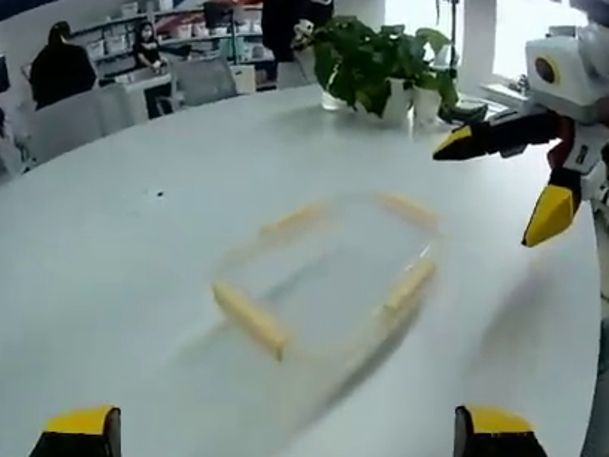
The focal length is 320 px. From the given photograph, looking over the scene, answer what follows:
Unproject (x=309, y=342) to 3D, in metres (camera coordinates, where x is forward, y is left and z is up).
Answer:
(0.235, -0.004, -0.088)

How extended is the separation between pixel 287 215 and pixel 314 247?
71 mm

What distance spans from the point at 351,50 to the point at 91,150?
0.73m

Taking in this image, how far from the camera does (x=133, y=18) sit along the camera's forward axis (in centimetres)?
390.1

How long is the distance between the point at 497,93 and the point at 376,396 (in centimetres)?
398.6

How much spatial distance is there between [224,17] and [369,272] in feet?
15.31

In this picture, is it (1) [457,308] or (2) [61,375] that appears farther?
(1) [457,308]

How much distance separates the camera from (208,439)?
165 mm

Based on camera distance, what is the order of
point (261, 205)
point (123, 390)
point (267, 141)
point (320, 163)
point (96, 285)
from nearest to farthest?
point (123, 390)
point (96, 285)
point (261, 205)
point (320, 163)
point (267, 141)

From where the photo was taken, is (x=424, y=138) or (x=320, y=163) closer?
(x=320, y=163)

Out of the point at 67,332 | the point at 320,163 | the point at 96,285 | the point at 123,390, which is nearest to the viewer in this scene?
the point at 123,390

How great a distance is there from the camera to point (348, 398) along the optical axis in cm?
19.4

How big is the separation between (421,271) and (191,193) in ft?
1.18

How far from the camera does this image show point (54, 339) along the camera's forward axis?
0.22 meters

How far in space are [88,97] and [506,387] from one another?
4.945 feet

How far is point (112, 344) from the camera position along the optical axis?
0.22 metres

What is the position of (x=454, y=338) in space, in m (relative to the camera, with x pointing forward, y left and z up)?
(0.234, -0.127, -0.089)

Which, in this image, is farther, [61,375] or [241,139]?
[241,139]

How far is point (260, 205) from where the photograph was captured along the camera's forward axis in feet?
1.36

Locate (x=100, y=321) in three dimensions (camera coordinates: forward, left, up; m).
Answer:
(0.244, 0.192, -0.083)

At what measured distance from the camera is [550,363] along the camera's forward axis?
200mm

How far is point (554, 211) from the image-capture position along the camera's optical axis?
0.516 ft

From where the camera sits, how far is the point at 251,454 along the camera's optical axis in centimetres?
15.8
